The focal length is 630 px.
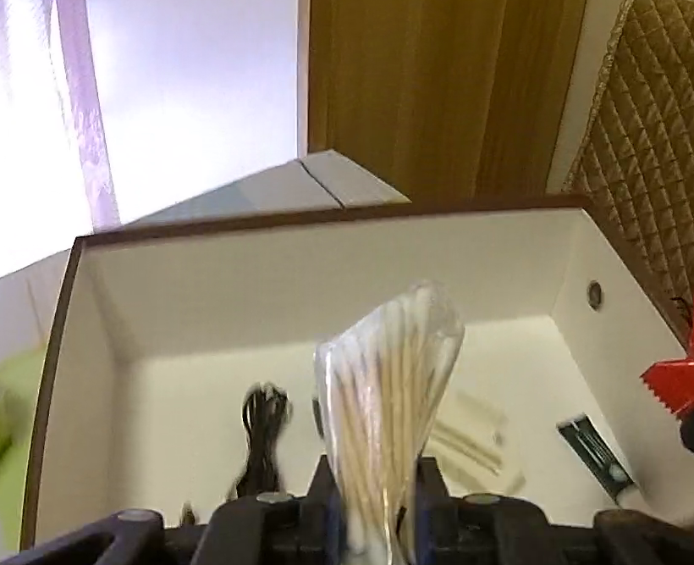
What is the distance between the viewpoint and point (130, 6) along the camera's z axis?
37.17 inches

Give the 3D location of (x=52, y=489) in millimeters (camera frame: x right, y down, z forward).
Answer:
(-134, 91, 253)

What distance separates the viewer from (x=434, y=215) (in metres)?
0.399

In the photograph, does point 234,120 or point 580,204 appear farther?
point 234,120

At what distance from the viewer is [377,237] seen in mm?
402

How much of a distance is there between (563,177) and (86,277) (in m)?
0.838

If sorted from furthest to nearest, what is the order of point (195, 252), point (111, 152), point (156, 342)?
1. point (111, 152)
2. point (156, 342)
3. point (195, 252)

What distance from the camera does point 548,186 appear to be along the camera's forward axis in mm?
1052

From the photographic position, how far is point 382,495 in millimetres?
130

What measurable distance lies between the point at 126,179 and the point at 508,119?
2.758 feet

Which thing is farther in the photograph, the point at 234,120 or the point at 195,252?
the point at 234,120

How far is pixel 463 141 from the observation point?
839 millimetres

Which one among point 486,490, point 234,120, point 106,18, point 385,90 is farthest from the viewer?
point 106,18

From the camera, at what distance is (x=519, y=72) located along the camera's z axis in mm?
832

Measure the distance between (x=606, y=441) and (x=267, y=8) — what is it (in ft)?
1.745

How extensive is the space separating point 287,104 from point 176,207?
0.174 metres

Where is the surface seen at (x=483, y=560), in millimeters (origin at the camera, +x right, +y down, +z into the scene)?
(21, 44, 92)

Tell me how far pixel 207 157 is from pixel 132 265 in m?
0.563

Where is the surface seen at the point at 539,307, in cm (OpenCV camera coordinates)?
(14.9, 1.9, 47.4)

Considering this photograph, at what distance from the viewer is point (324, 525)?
0.336 feet

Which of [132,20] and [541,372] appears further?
[132,20]

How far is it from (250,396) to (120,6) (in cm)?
87.1

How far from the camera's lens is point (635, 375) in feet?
1.215
